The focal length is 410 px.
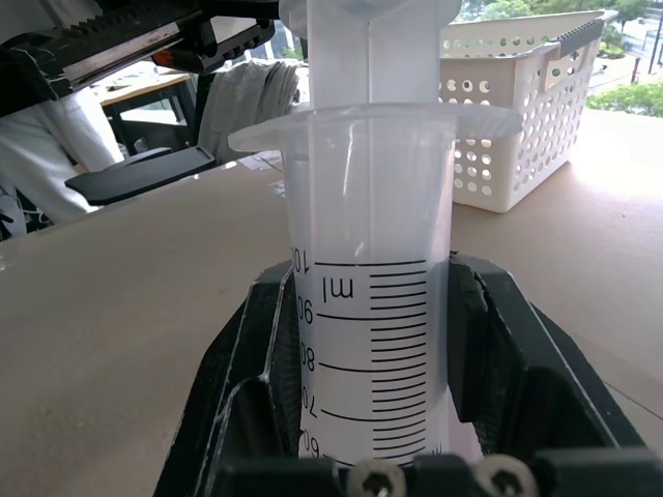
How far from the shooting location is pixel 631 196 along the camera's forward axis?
0.347m

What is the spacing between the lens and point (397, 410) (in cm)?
8.1

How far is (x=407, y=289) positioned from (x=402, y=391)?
0.82 inches

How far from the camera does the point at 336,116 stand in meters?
0.073

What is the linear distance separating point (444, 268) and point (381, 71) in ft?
0.131

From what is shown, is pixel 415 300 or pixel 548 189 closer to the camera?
pixel 415 300

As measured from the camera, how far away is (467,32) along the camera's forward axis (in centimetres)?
41.9

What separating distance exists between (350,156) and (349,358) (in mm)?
38

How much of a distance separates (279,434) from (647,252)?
325mm

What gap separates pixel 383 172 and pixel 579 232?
0.313m

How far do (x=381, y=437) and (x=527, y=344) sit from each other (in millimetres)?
38

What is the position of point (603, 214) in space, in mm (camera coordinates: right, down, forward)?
(230, -28, 335)

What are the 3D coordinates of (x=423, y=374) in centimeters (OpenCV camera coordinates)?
(1.9, 2.5, 8.1)

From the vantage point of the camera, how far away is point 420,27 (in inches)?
3.00

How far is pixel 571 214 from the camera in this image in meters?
0.342

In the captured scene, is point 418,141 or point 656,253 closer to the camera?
point 418,141

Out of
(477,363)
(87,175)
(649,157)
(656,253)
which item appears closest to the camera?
(477,363)

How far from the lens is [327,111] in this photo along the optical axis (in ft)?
0.239

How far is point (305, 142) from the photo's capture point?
7.6cm

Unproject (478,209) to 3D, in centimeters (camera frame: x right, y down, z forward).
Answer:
(14.1, -3.6, 37.6)

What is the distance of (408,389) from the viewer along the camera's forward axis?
8.0 centimetres

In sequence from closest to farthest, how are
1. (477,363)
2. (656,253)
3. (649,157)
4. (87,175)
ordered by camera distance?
(477,363)
(656,253)
(649,157)
(87,175)
